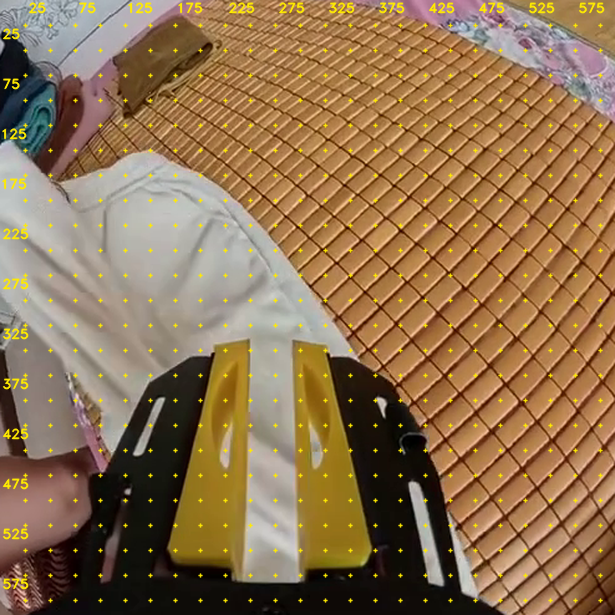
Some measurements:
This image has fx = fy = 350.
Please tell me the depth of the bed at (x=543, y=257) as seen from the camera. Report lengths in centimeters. 33.2 cm, roughly.
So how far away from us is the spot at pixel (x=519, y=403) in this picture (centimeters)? 29.8 cm, roughly.
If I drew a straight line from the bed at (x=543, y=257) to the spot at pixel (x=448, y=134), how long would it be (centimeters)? Roughly 19.7 cm.
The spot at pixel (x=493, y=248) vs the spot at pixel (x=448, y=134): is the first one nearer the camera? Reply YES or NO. YES
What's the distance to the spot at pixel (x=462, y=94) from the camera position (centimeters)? 42.2 cm from the camera.
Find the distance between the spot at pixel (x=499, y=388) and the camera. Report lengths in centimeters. It's about 30.8 cm away.
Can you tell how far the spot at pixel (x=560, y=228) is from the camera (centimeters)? The depth is 33.4 cm.
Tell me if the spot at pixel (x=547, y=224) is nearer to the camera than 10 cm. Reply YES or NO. NO
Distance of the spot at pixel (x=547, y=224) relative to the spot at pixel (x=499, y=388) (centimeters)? Estimated: 19.3 cm.
